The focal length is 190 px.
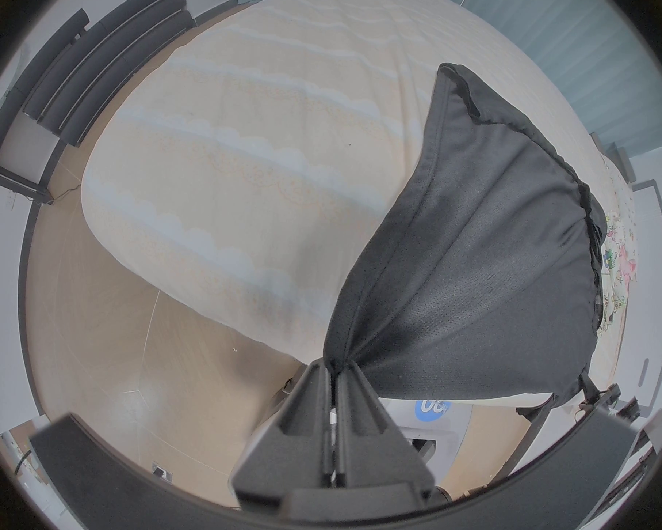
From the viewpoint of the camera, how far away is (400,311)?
114mm

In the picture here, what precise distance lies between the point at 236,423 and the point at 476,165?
34.08 inches

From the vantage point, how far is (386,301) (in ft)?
0.365

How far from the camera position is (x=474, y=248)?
0.124m

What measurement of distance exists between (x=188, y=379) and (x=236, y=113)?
0.719 meters

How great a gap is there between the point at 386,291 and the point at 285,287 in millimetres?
61

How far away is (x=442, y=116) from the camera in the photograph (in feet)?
0.436

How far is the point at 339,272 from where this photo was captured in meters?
0.118

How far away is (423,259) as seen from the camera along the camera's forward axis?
0.380 ft

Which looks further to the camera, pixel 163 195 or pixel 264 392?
pixel 264 392

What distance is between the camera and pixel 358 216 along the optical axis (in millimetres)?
121

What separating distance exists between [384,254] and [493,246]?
0.337 feet

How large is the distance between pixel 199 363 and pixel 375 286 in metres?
0.639

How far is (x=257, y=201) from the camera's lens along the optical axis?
113 mm

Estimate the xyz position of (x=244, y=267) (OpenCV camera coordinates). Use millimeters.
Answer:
(-53, 2, 111)

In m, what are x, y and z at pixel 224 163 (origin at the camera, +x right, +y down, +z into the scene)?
(-0.074, -0.070, 0.110)

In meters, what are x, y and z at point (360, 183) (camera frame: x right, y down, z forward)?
(0.020, -0.056, 0.123)

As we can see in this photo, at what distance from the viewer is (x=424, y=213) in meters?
0.122

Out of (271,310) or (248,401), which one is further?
(248,401)

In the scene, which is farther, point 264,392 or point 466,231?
point 264,392

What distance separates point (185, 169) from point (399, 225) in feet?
0.507
